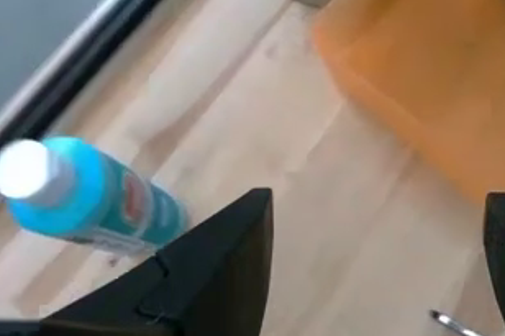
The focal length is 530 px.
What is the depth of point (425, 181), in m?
0.386
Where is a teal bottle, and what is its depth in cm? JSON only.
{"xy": [79, 194], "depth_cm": 25.3}
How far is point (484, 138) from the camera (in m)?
0.394
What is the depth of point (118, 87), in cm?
42.7
